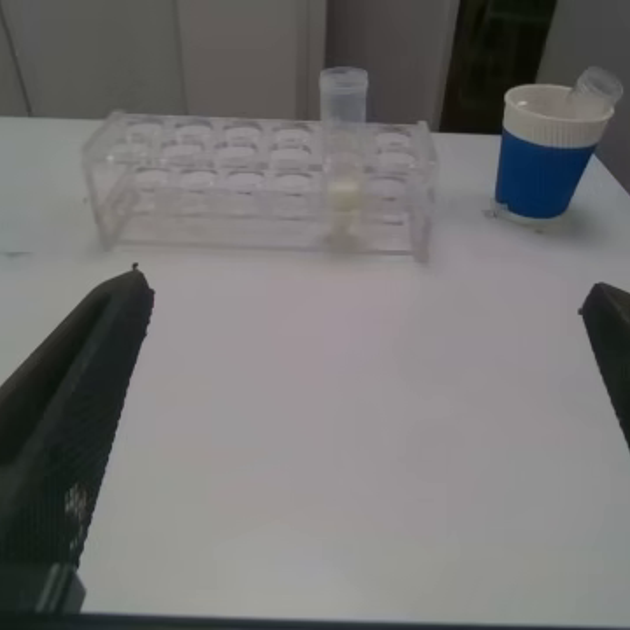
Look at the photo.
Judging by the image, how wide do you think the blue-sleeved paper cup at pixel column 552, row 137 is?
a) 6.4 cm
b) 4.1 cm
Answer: a) 6.4 cm
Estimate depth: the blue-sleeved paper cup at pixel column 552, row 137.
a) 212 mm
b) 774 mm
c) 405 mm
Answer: c) 405 mm
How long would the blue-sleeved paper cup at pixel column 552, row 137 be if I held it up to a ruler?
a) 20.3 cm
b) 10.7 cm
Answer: b) 10.7 cm
